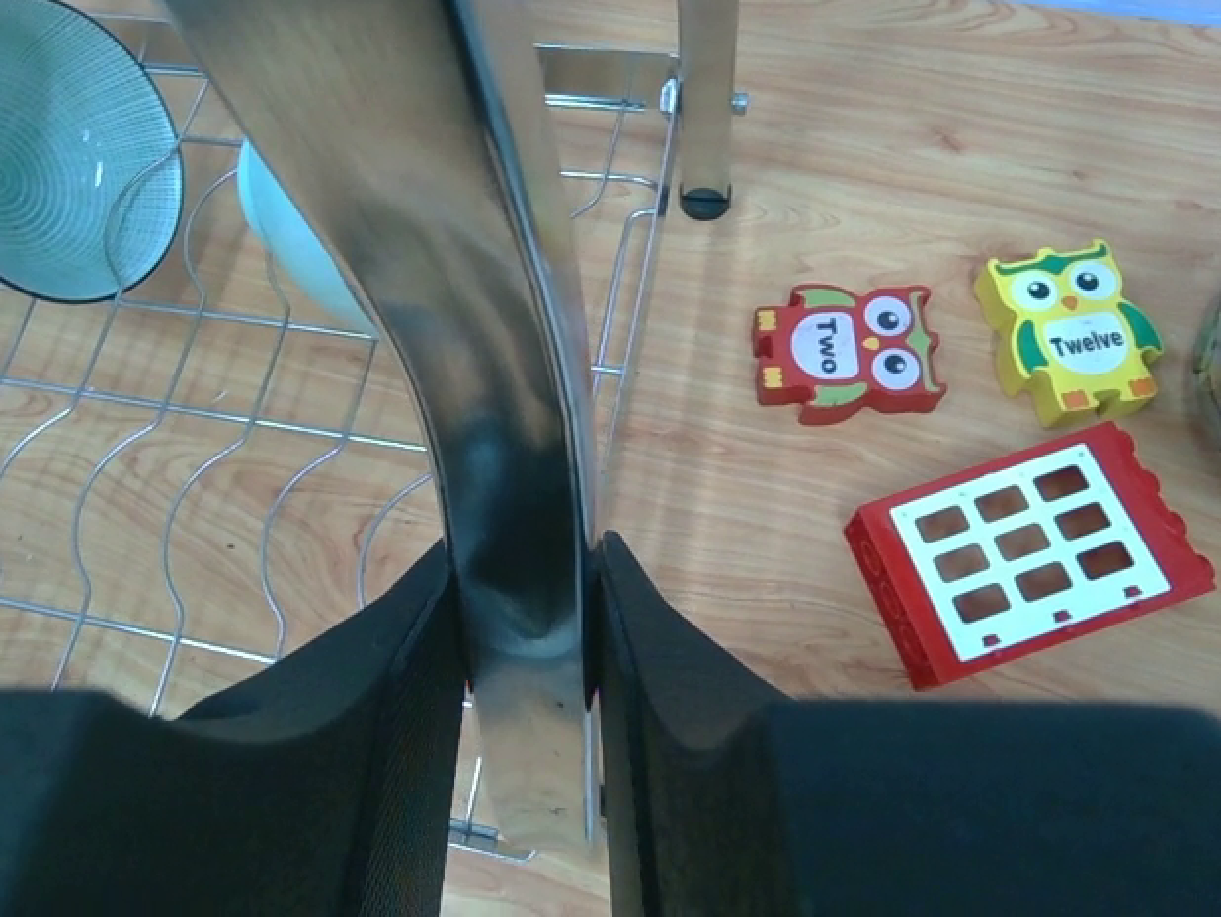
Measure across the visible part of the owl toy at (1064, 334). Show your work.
Physical size ≈ 5.6 cm
Endpoints: (996, 353), (1143, 314)
Size in pixels = √((1143 − 996)² + (353 − 314)²) = 152 px
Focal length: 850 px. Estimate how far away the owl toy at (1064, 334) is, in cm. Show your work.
Depth = focal length × physical size ÷ size in pixels = 850 × 5.6 ÷ 152 = 31.3 cm
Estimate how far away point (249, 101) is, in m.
0.068
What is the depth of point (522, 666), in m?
0.125
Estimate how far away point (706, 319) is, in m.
0.363
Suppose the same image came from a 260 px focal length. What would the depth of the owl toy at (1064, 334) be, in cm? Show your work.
Depth = focal length × physical size ÷ size in pixels = 260 × 5.6 ÷ 152 = 9.6 cm
